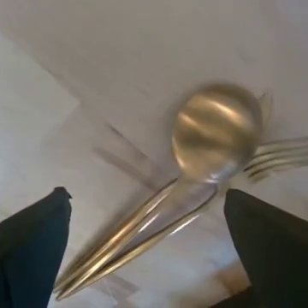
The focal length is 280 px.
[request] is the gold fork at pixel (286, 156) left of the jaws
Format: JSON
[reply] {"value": false}
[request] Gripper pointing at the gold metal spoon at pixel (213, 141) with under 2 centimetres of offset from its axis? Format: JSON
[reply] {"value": false}
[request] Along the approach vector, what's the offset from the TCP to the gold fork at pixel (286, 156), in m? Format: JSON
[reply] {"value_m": 0.05}
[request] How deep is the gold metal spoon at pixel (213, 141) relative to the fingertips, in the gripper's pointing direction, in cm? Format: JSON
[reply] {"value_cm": 4}
